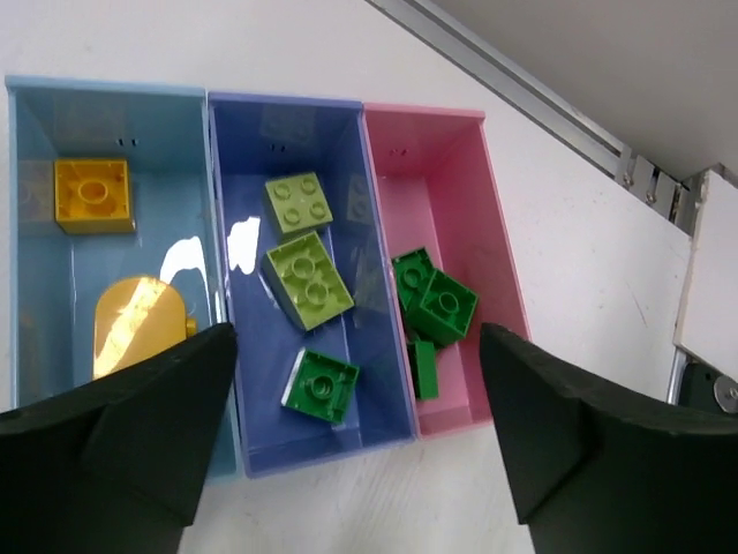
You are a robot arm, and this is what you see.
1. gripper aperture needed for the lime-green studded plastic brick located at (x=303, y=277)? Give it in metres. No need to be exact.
roughly 0.04 m
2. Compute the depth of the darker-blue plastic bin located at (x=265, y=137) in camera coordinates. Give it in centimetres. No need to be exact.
The darker-blue plastic bin located at (x=265, y=137) sits about 24 cm away.
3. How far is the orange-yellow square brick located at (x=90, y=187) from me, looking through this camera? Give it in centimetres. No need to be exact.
About 22 cm from the camera.
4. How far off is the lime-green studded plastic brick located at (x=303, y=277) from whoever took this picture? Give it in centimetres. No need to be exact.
I'd estimate 25 cm.
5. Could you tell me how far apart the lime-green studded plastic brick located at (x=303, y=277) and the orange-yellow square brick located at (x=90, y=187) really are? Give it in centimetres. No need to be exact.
I'd say 11 cm.
